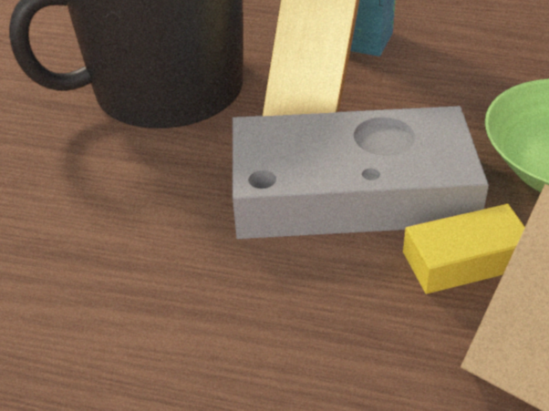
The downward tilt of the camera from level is 43 degrees.
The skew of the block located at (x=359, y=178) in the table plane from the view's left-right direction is 2 degrees.
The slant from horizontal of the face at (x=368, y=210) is 90 degrees.
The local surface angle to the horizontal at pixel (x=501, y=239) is 0 degrees.
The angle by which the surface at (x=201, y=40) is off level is 88 degrees.
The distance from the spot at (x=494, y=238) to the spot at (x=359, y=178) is 7 centimetres.
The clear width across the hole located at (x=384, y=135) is 3 centimetres.
